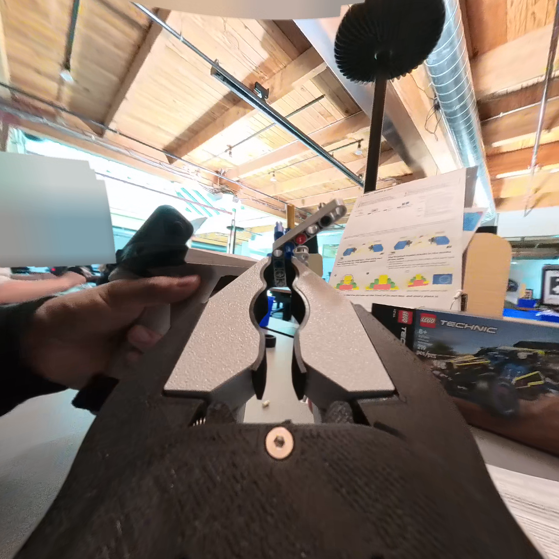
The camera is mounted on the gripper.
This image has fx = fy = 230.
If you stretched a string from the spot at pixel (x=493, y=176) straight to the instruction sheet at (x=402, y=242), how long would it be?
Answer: About 5.43 m, straight-line.
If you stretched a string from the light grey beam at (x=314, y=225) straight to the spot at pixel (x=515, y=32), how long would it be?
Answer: About 3.94 m, straight-line.
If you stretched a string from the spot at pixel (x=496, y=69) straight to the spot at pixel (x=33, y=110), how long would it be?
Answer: About 6.06 m, straight-line.
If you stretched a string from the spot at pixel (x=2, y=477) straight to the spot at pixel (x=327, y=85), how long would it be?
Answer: About 4.00 m, straight-line.
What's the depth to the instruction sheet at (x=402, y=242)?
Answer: Estimated at 0.55 m.
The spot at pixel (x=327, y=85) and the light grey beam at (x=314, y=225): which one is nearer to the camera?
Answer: It's the light grey beam at (x=314, y=225).
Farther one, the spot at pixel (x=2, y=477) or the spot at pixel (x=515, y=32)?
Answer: I think the spot at pixel (x=515, y=32).
